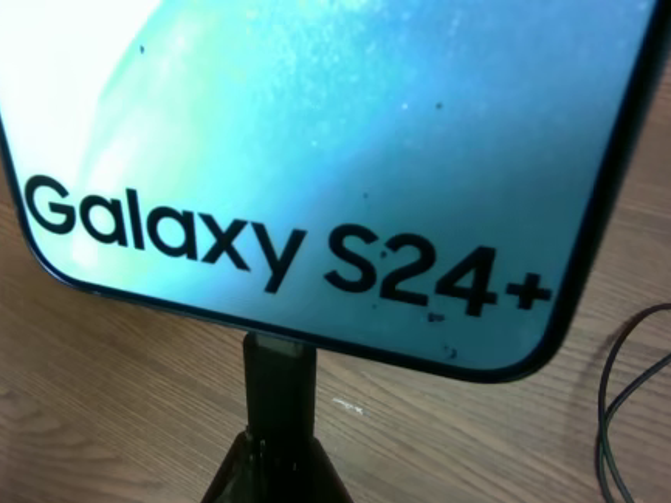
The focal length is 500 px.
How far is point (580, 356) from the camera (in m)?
0.398
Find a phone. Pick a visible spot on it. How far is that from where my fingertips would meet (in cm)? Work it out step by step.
Where the fingertips would meet: at (290, 461), depth: about 9.5 cm
Phone: at (315, 171), depth: about 5.6 cm
Forward = object depth - fingertip depth = 5.6 - 9.5 = -3.9 cm
Right of the fingertips: about 0.3 cm
Down from the fingertips: about -4.7 cm
Distance = sqrt(forward^2 + right^2 + down^2) = sqrt((-3.9)^2 + 0.3^2 + (-4.7)^2) = 6.1 cm
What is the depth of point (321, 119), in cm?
5.3
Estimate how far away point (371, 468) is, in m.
0.410
